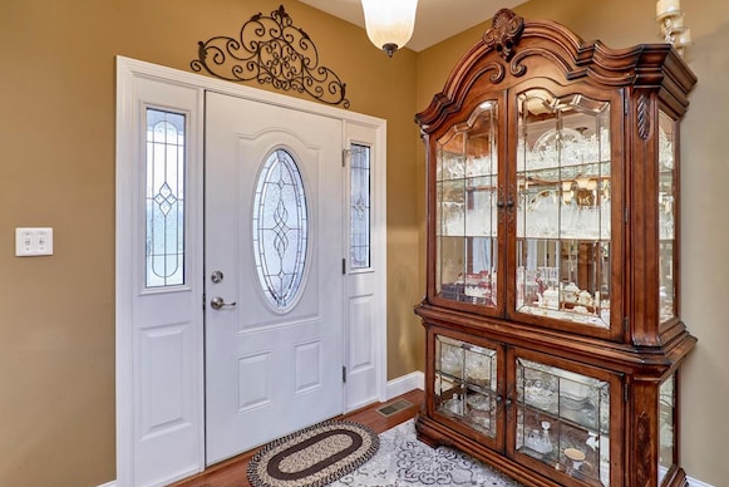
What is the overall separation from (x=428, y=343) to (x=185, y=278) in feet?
4.87

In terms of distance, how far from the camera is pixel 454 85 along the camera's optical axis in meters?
2.16

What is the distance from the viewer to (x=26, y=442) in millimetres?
1717

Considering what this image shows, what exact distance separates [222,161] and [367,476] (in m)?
1.92

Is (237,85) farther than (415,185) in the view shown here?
No

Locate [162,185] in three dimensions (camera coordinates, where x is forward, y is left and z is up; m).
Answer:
(2.02, 1.05, 0.30)

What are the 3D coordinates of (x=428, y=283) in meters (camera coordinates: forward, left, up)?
(2.42, -0.41, -0.25)

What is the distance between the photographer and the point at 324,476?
6.82 ft

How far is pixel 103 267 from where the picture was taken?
6.12ft

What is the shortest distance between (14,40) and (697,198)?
10.3ft

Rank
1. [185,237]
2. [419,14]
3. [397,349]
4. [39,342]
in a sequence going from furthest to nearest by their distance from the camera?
[397,349]
[419,14]
[185,237]
[39,342]

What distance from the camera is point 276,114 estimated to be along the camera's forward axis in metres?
2.39

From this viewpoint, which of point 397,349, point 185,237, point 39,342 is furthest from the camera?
point 397,349

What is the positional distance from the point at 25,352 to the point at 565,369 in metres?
2.40

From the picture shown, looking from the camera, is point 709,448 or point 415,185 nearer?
point 709,448

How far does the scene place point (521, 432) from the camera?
1928 millimetres

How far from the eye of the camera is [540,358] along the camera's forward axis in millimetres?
1827

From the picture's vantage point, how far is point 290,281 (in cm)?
251

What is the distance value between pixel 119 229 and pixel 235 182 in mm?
632

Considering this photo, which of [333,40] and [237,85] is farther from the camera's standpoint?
[333,40]

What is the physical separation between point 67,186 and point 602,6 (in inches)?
114

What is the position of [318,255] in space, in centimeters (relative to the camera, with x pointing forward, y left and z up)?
(260, 31, -8)

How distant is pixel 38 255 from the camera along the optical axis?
1715 mm
